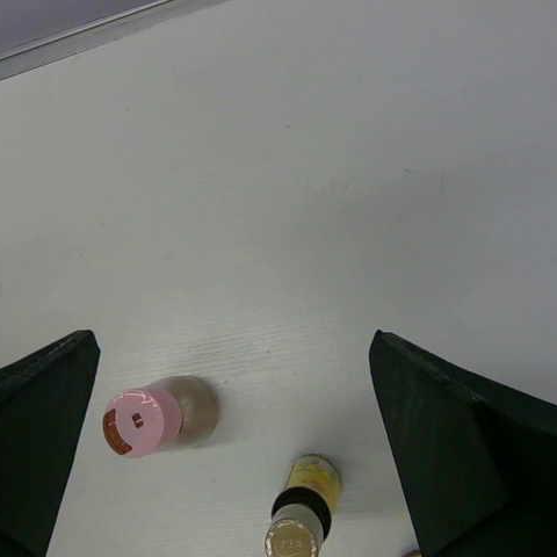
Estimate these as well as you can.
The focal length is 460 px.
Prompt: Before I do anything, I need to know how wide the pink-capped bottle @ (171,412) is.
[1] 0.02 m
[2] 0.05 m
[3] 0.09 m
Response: 2

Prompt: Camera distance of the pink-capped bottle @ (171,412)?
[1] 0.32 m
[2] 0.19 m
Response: 1

